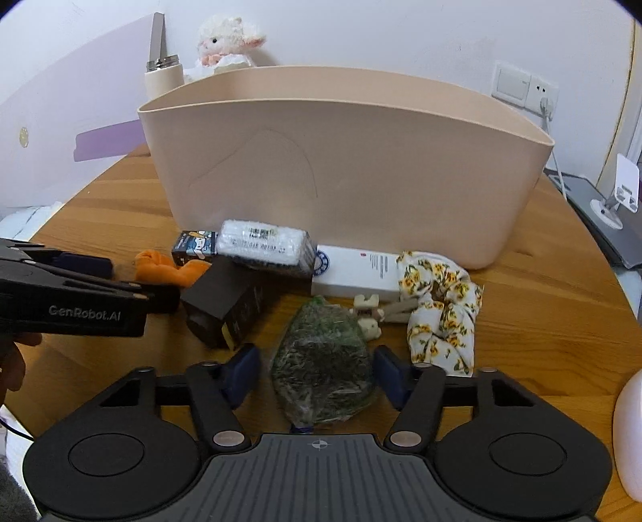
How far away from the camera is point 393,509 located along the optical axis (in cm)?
3.8

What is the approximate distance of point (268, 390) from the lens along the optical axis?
0.15 meters

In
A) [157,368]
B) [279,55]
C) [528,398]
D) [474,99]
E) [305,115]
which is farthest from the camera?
[279,55]

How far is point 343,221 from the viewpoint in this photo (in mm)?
185

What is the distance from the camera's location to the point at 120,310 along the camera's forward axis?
4.54 inches

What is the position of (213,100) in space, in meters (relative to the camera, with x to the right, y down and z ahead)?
(-0.114, -0.191, 0.260)

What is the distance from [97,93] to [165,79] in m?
0.47

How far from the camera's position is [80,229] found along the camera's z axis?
25.4 cm

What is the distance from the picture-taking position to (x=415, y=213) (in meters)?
0.17

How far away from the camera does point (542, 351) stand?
16.3 cm

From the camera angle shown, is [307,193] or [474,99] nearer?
[307,193]

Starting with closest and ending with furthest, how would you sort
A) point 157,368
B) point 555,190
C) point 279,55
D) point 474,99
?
point 157,368 < point 474,99 < point 555,190 < point 279,55

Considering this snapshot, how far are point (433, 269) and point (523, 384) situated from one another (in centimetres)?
9.6

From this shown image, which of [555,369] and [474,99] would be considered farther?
[474,99]

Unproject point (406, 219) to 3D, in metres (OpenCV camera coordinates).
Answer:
(0.052, -0.038, 0.177)

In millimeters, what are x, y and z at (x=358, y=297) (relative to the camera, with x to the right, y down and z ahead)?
(21, 9, 171)

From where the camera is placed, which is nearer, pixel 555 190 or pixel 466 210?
pixel 466 210

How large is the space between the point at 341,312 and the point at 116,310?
112 millimetres

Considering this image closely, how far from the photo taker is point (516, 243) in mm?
246

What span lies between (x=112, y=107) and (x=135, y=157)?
0.39m

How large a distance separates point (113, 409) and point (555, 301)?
0.944ft

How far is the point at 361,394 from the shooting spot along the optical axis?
0.13 m

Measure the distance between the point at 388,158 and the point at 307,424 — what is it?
13.9 centimetres
